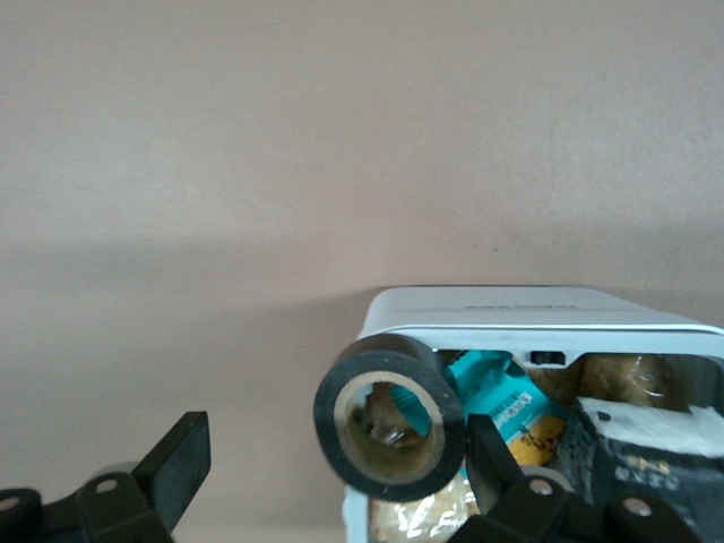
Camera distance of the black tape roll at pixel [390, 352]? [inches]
approx. 5.6 in
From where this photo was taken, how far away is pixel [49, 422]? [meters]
approx. 0.304 m
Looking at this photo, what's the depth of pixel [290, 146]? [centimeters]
approx. 26.8 cm
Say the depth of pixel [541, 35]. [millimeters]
approx. 251 mm
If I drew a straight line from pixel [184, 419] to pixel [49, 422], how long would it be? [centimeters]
approx. 23.7 cm
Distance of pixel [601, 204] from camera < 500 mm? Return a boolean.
true
